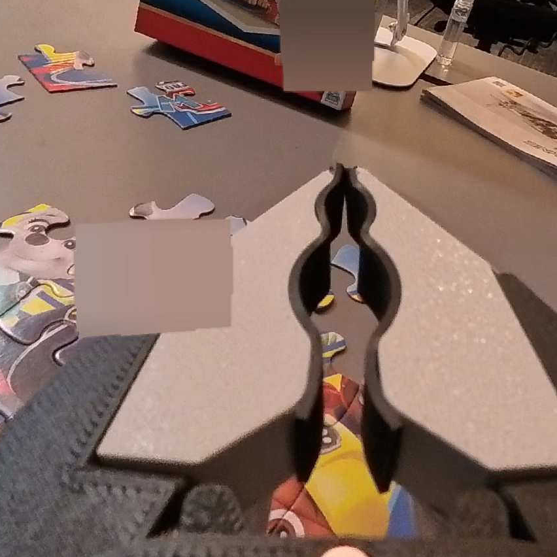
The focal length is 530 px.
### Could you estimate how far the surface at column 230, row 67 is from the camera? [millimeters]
The camera is 426 mm from the surface at column 230, row 67.

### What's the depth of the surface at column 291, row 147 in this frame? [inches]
Roughly 13.8 in.

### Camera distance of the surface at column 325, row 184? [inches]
That's 4.7 in.

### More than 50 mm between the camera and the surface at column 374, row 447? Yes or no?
yes

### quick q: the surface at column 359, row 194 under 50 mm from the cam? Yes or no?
no

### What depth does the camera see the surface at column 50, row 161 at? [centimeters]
Approximately 29.8 cm.

